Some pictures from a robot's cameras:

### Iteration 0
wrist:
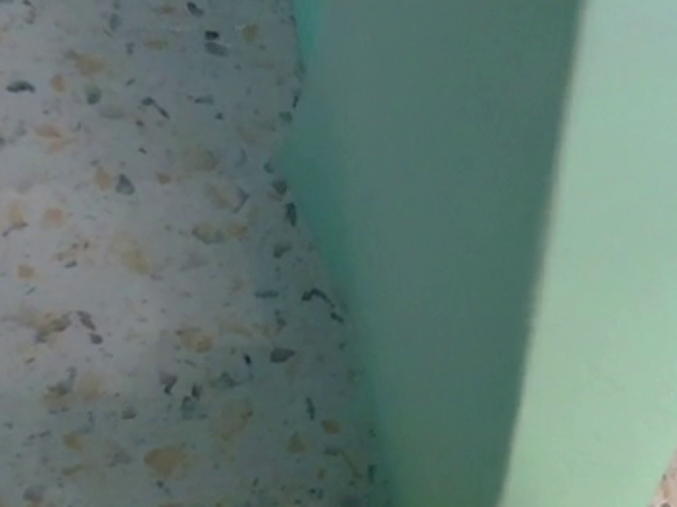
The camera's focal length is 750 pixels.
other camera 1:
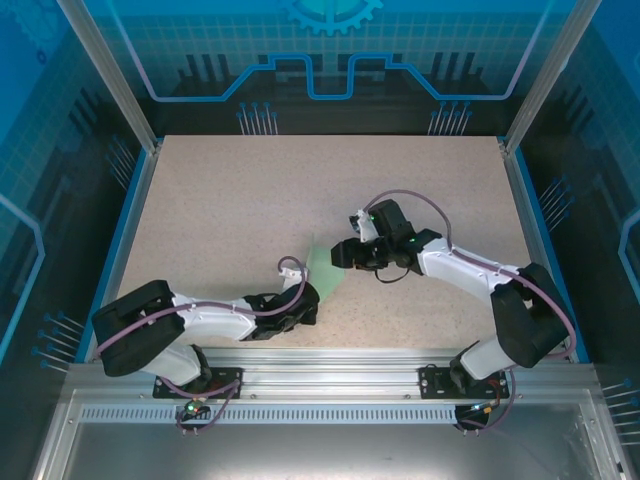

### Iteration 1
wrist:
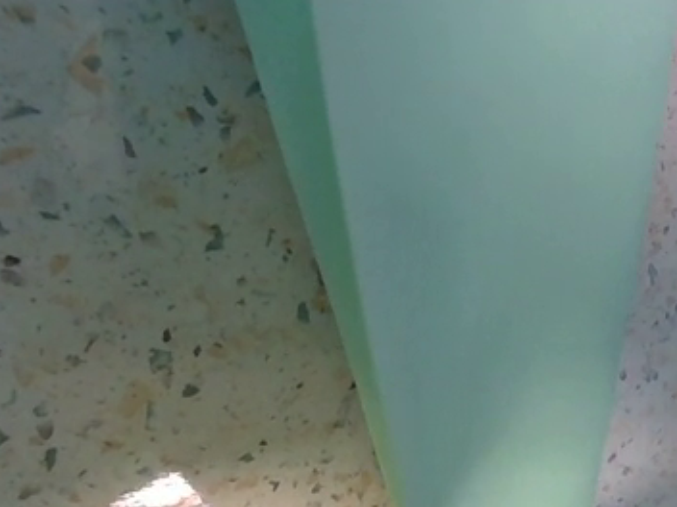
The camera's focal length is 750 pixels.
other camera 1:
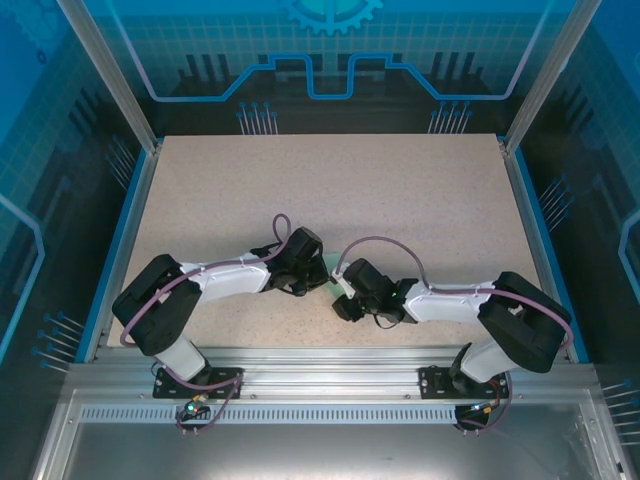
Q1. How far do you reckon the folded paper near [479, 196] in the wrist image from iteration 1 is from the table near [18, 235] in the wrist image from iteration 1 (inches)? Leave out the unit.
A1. 2.6

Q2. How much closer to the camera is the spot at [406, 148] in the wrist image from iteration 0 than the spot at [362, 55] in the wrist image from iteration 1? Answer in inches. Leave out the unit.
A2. 1.2

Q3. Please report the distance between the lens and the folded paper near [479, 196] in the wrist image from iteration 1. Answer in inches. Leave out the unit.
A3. 4.7

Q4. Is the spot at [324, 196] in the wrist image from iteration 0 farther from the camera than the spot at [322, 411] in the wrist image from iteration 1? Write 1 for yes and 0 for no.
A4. 0

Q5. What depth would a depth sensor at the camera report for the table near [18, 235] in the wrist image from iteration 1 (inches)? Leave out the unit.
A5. 3.6

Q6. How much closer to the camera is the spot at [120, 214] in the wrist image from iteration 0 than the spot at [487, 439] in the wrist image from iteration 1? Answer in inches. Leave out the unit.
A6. 1.3

